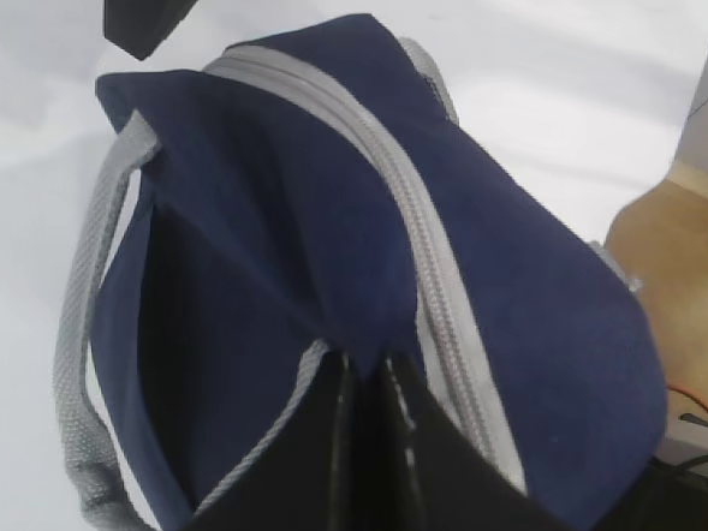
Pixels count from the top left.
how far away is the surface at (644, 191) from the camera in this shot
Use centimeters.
The camera is 40.4 cm from the surface at (644, 191).
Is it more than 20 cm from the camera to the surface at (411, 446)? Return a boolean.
False
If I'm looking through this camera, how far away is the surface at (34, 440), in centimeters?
Approximately 33.6 cm.
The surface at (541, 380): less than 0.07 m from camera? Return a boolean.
False
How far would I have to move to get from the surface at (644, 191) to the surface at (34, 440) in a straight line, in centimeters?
Straight line: 40.9 cm.
